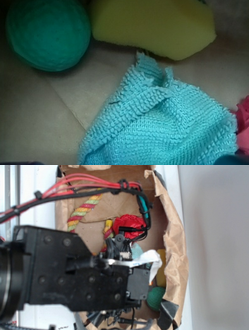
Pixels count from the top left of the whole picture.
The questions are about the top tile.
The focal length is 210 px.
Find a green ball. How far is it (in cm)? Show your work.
Position in the image: (47, 29)
Edge pixels: (13, 2), (83, 54)
Size in pixels = √((83 − 13)² + (54 − 2)²) = 87 px
True size ≈ 4.0 cm
Depth = focal length × true size ÷ size in pixels = 210 × 4.0 ÷ 87 = 9.7 cm
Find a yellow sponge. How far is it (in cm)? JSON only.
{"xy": [151, 11], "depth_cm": 10.4}
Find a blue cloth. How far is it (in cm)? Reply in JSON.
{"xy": [157, 146], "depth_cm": 9.9}
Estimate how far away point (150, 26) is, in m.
0.110
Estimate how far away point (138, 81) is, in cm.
10.0
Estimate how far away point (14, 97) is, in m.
0.119
